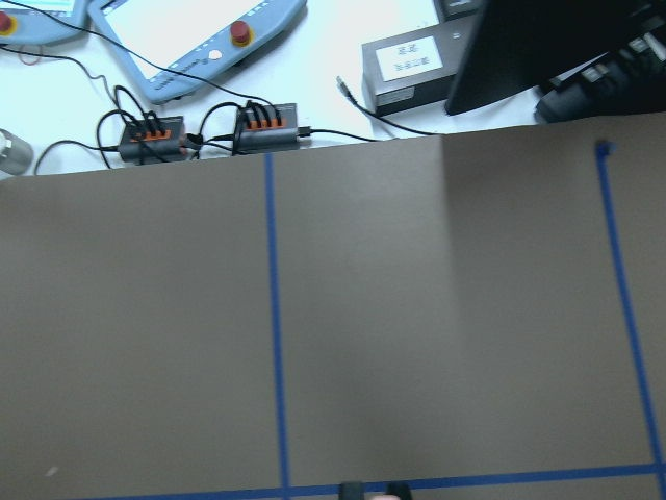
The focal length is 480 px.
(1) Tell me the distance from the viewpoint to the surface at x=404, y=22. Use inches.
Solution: 29.3
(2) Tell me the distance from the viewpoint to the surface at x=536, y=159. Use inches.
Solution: 22.9
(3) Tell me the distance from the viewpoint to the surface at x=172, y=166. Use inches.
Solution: 24.4
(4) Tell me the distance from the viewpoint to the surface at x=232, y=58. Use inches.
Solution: 28.6
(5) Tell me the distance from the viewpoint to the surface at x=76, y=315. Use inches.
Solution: 23.4
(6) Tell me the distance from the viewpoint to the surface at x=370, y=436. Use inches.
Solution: 21.1
